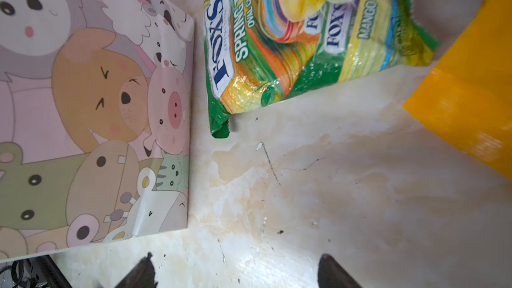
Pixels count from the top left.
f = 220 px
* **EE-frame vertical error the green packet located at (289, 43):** 80 millimetres up.
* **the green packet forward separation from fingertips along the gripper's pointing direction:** 81 millimetres.
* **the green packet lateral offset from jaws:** 35 millimetres to the right.
